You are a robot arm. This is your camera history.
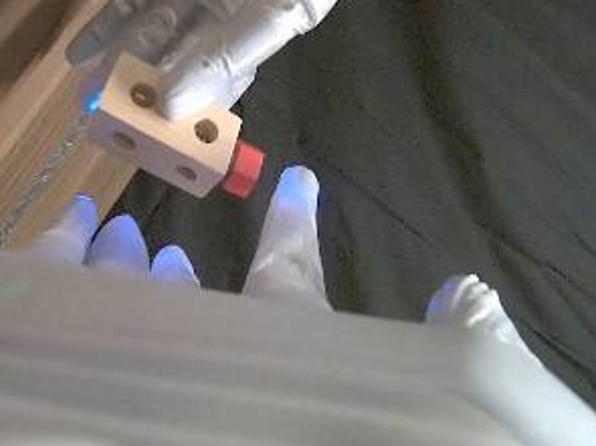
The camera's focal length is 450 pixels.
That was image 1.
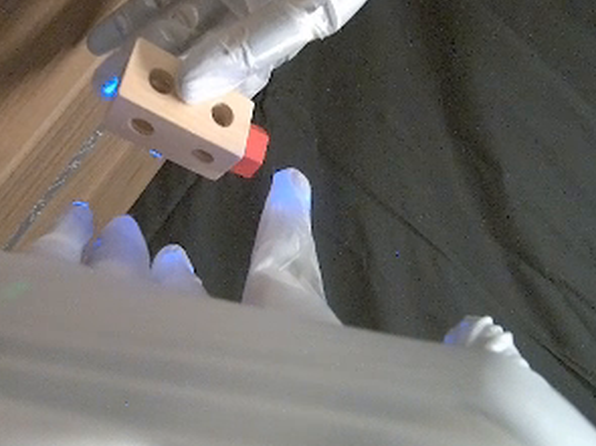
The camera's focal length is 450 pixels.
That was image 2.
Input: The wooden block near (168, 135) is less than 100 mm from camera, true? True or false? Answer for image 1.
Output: False
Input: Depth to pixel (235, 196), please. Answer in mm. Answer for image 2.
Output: Maybe 679 mm.
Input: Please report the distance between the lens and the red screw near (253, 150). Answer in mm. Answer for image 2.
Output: It's about 212 mm away.
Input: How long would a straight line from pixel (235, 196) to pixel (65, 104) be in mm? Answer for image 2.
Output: Roughly 380 mm.
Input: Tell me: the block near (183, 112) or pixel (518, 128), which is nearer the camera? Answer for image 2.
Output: The block near (183, 112) sits closer.
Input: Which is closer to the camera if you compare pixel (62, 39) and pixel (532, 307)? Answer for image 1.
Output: Pixel (62, 39) is closer.
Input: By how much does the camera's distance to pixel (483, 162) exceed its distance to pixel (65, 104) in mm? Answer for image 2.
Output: It's 508 mm deeper.
